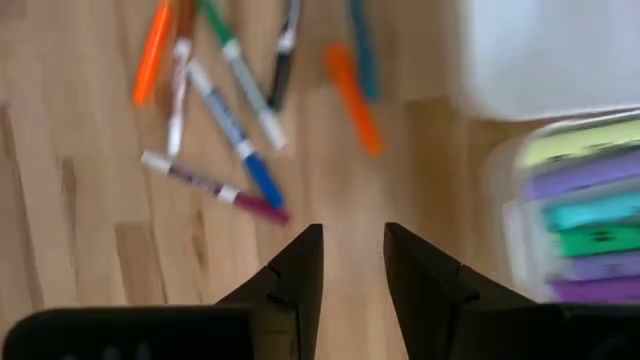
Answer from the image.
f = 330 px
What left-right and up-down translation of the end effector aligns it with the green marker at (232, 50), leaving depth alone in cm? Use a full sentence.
The lateral and vertical move bringing the gripper in line with the green marker at (232, 50) is 8 cm left and 6 cm up.
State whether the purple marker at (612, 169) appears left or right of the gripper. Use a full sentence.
To grasp the purple marker at (612, 169), the jaws have to slide right.
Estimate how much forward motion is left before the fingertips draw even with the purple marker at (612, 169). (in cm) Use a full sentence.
To be level with the purple marker at (612, 169), the gripper must still advance 10 cm.
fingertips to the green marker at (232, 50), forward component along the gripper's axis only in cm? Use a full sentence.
Only counting the approach direction, the green marker at (232, 50) is forward of the fingertip plane by 18 cm.
